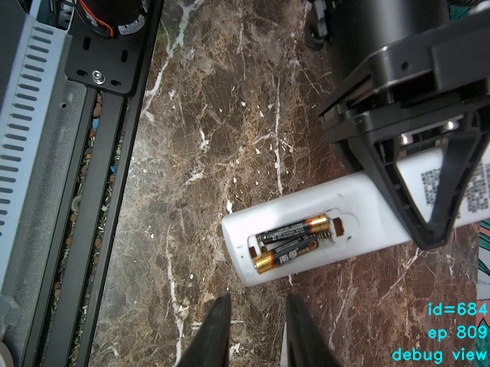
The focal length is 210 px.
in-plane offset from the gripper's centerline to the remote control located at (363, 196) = right: 0.07 m, up: 0.03 m
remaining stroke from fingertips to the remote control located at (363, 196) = 0.05 m
